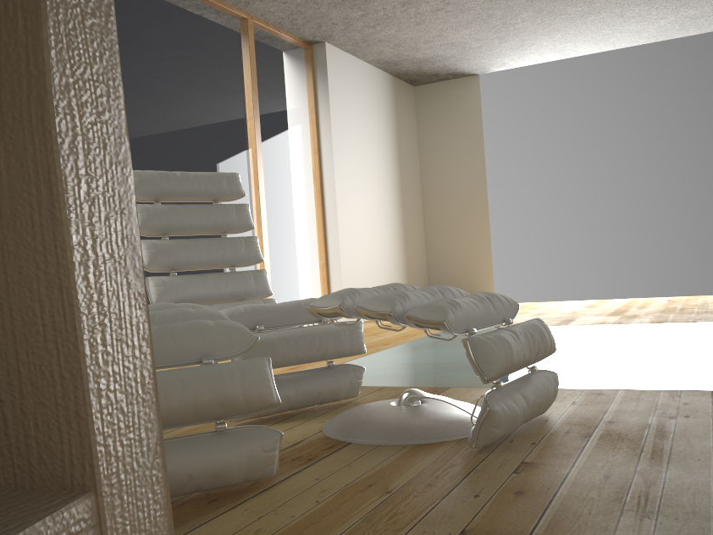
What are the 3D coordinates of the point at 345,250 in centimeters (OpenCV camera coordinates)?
(-10, -14, 654)

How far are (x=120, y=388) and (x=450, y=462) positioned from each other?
67.3 inches

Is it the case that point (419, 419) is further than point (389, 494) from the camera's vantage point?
Yes

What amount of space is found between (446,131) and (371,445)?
6479 millimetres

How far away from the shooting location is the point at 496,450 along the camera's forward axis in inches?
77.3

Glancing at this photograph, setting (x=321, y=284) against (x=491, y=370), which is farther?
(x=321, y=284)

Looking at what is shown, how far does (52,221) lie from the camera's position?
0.23m

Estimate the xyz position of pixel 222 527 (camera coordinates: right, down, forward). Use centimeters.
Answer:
(-27, 52, 150)

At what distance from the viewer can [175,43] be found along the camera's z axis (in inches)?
191

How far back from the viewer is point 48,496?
9.3 inches

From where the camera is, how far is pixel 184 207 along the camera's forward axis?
10.3 ft

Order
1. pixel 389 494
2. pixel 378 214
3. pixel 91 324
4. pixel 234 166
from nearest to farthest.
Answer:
pixel 91 324
pixel 389 494
pixel 234 166
pixel 378 214

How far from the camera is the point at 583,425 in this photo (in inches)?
86.2

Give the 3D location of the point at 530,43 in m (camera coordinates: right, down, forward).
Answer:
(1.61, -2.07, 7.00)

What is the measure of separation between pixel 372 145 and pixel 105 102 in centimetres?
705

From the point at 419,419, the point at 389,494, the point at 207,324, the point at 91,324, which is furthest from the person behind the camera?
the point at 419,419

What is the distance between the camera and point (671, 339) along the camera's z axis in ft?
13.2

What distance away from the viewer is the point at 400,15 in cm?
592

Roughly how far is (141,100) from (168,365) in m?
3.15

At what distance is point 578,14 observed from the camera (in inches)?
246

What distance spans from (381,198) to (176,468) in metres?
5.85

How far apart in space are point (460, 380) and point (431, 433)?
3.41 ft

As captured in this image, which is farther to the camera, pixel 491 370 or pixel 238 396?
pixel 491 370
